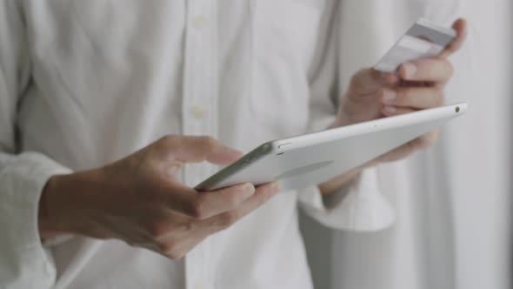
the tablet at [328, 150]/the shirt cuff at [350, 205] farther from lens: the shirt cuff
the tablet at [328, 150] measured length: 218 mm
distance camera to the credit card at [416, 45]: 717 mm
